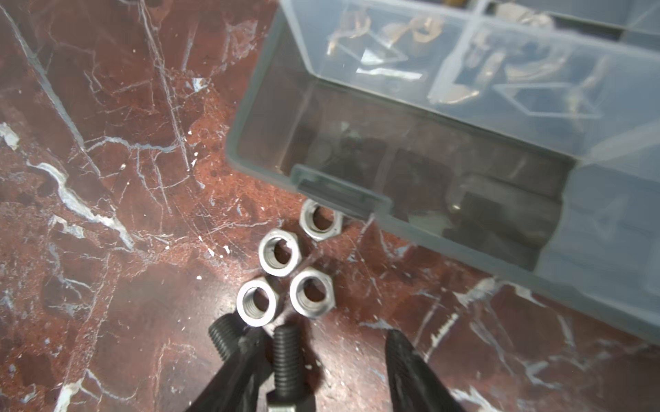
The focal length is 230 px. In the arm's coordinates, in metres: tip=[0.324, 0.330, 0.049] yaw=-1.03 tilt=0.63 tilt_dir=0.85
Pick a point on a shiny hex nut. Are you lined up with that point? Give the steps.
Shiny hex nut: pixel (312, 309)
Spot straight below the gripper: (333, 311)
Gap right in the picture ≈ -0.009 m
Gap up in the picture ≈ 0.004 m
Picture right, in the arm's axes = (cos(yaw), sin(yaw)) = (cos(-1.03), sin(-1.03)) = (0.515, -0.857)
Picture up, in the arm's axes = (-sin(yaw), cos(yaw)) = (0.857, 0.515)
Move = gap right × picture right + gap up × picture up = -0.009 × (0.515, -0.857) + 0.004 × (0.857, 0.515) = (-0.001, 0.010) m
New position = tip + move = (0.324, 0.330) + (-0.001, 0.010) = (0.323, 0.340) m
Distance to move = √((-0.001)² + 0.010²) = 0.010 m
Lined up (within 0.02 m)? 0.010 < 0.02, so yes
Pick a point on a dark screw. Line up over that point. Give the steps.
Dark screw: pixel (287, 365)
Spot straight below the gripper: (333, 311)
Gap right in the picture ≈ -0.022 m
Gap up in the picture ≈ -0.021 m
Picture right, in the arm's axes = (cos(yaw), sin(yaw)) = (cos(-1.03), sin(-1.03)) = (0.515, -0.857)
Picture up, in the arm's axes = (-sin(yaw), cos(yaw)) = (0.857, 0.515)
Move = gap right × picture right + gap up × picture up = -0.022 × (0.515, -0.857) + (-0.021) × (0.857, 0.515) = (-0.029, 0.008) m
New position = tip + move = (0.324, 0.330) + (-0.029, 0.008) = (0.295, 0.338) m
Distance to move = √((-0.029)² + 0.008²) = 0.030 m
Already lined up (within 0.02 m)? 0.030 ≥ 0.02, so no
